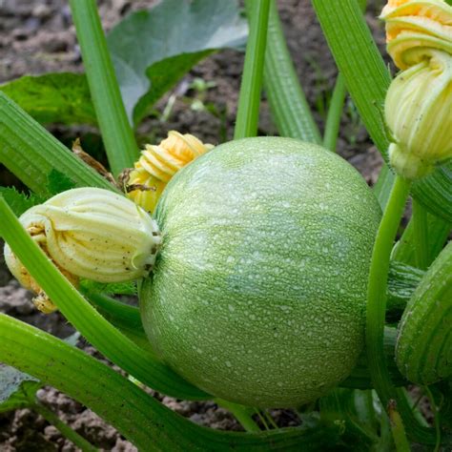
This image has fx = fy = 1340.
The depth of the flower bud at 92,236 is 602 mm.
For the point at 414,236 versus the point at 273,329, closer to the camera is the point at 273,329.
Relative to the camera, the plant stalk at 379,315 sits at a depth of 598 mm.
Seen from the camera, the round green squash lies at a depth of 598 mm.
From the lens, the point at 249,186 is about 616 mm away.
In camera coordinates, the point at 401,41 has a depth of 543 mm.
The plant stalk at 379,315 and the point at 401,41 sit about 127 mm from each other.
